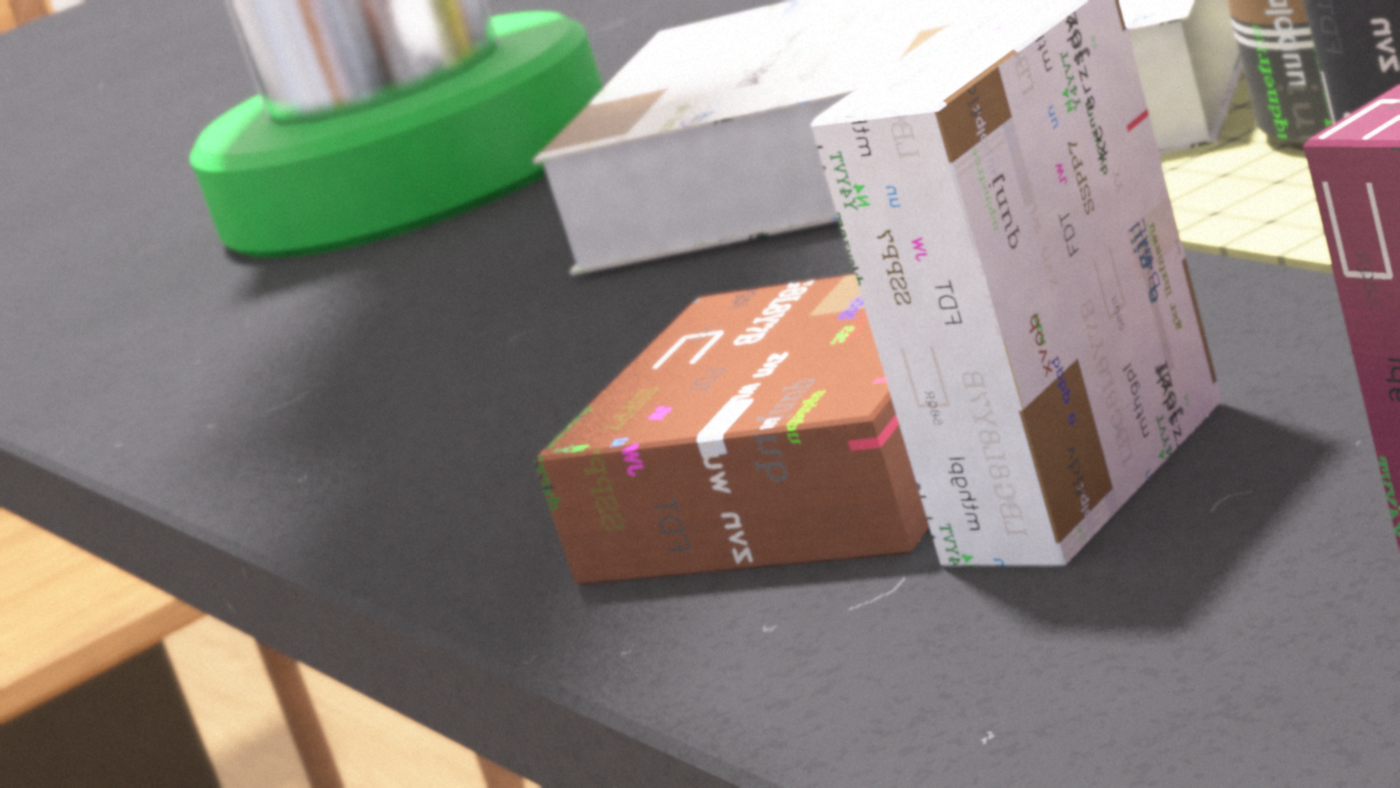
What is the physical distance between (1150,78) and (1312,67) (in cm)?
5.4

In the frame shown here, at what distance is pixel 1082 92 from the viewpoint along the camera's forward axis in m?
0.499

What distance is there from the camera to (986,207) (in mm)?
472

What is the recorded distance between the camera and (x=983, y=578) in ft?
1.624

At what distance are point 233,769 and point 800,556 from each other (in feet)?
7.647

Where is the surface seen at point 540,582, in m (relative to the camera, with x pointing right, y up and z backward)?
(-0.032, -0.037, -0.556)

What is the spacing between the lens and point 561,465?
537 millimetres

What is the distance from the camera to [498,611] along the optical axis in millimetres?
548

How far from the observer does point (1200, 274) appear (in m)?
0.609

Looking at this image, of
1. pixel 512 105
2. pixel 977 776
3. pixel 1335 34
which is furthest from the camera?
pixel 512 105

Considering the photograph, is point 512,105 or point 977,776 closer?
point 977,776

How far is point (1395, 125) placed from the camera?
418 mm

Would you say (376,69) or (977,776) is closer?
(977,776)

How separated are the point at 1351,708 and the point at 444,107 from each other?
0.485 meters

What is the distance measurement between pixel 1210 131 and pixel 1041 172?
216mm

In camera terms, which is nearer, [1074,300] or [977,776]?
[977,776]

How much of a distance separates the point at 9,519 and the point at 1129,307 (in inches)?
70.08

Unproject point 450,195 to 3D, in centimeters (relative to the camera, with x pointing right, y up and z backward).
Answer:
(-7.6, 6.0, -85.1)

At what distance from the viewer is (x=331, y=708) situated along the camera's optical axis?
284.8cm

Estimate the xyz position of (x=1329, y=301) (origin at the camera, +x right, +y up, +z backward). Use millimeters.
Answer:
(128, 19, -571)

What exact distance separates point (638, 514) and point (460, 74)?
1.210ft

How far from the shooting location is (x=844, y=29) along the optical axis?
2.537 ft

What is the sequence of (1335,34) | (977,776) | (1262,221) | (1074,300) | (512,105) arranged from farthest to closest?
(512,105)
(1262,221)
(1335,34)
(1074,300)
(977,776)
